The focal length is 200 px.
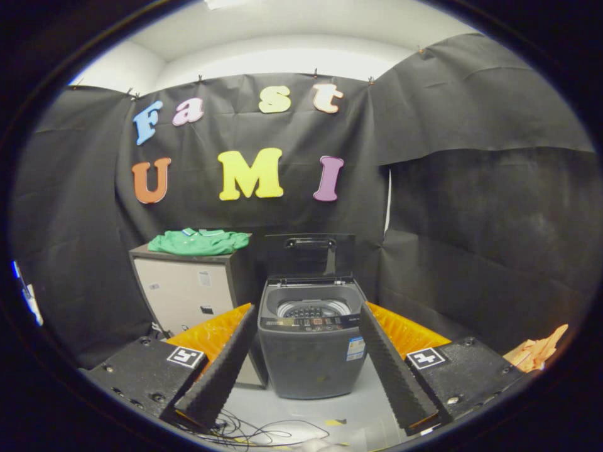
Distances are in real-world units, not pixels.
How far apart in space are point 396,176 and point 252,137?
0.836 meters

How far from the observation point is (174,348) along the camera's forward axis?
66 millimetres

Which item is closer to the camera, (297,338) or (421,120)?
(297,338)

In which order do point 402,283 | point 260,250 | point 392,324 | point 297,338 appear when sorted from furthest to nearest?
point 260,250, point 402,283, point 297,338, point 392,324

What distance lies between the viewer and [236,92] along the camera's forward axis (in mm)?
930

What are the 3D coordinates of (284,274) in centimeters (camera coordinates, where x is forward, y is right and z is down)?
(80.0, -7.2, 22.6)

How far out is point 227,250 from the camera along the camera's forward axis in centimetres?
57.2

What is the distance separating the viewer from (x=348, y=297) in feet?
2.355

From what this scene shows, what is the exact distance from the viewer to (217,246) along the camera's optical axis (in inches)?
22.09

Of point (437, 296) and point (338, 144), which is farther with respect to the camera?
point (338, 144)

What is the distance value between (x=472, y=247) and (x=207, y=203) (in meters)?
1.317

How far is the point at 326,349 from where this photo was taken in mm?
547

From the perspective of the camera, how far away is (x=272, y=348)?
549 mm

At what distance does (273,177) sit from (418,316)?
1149 millimetres

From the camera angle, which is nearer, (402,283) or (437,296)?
(437,296)

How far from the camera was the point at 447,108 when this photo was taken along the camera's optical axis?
52.0 centimetres

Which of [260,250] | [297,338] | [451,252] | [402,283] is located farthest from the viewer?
[260,250]

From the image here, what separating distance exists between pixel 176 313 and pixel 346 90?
5.306ft

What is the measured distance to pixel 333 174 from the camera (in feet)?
3.659

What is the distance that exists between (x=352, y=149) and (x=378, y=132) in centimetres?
20.8

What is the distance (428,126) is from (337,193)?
66.8cm

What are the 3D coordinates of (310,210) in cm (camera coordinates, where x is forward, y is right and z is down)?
(115.0, 5.1, -10.0)

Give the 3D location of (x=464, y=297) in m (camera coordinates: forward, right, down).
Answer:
(0.582, 0.675, 0.343)
